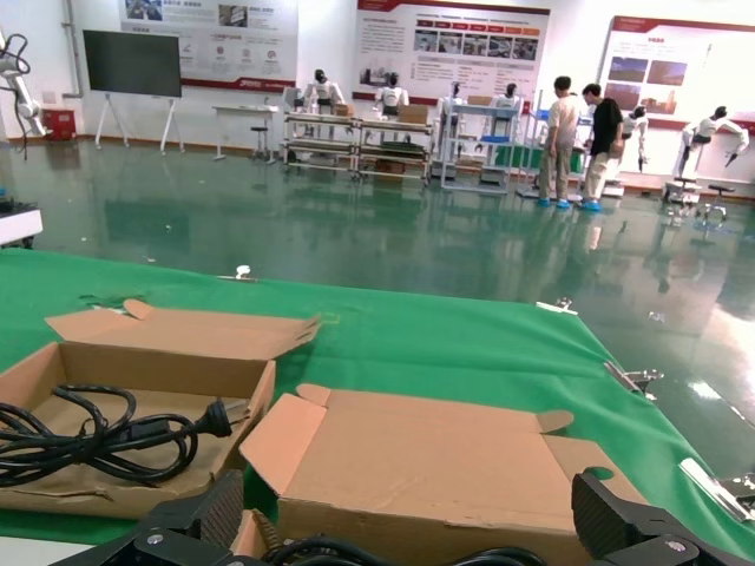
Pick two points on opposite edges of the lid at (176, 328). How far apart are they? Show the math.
Physical span ≈ 30.9 cm
Edges: (57, 317), (308, 341)
Span in the image = sqrt((308 - 57)^2 + (341 - 317)^2) = 252 px
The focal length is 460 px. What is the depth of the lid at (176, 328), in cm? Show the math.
Distance from the camera = focal length * physical span / span in the image = 460 * 30.9 / 252 = 56.4 cm
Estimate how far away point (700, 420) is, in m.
2.060
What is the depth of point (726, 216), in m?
6.153
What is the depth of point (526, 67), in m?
6.082
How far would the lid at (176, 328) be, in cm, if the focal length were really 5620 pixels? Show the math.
Distance from the camera = focal length * physical span / span in the image = 5620 * 30.9 / 252 = 689.1 cm
